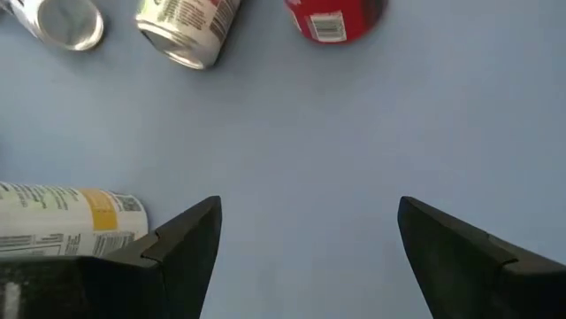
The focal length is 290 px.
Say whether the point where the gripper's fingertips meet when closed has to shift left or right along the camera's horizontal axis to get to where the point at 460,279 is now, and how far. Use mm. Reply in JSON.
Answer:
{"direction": "right", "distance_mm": 34}

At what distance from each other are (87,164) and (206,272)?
223 millimetres

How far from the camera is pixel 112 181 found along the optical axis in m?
0.237

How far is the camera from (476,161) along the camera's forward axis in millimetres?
153

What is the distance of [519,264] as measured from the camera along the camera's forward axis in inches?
2.37

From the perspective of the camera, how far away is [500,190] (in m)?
0.147

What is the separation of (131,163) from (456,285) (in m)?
0.237

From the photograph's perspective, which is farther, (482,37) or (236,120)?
(236,120)

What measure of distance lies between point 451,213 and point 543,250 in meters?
0.042

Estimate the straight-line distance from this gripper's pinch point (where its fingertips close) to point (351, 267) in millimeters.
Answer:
74

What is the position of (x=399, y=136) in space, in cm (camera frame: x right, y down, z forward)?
(6.7, -1.5, 16.9)

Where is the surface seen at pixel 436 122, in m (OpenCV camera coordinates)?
(0.087, -0.022, 0.164)

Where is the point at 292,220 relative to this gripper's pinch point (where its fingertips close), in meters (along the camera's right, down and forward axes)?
(-0.006, 0.018, 0.071)

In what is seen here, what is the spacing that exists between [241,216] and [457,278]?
140mm

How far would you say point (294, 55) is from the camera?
0.667 ft

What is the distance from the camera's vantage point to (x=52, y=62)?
29.9cm

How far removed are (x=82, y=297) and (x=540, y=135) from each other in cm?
19.5

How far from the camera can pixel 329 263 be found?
0.168 m

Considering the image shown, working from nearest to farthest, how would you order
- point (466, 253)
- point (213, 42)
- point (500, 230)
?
point (466, 253) < point (500, 230) < point (213, 42)

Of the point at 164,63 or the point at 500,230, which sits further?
the point at 164,63

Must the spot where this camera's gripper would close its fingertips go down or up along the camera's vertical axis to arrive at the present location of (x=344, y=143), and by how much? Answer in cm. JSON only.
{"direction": "up", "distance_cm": 3.0}

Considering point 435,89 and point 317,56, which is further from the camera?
point 317,56

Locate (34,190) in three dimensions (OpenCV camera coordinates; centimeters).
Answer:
(-13.0, 1.5, 14.6)

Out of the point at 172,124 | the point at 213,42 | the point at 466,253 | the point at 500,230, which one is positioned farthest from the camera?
the point at 172,124

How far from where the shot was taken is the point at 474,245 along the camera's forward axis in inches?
2.69

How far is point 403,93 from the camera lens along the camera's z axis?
0.567 feet

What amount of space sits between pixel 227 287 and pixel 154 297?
136mm
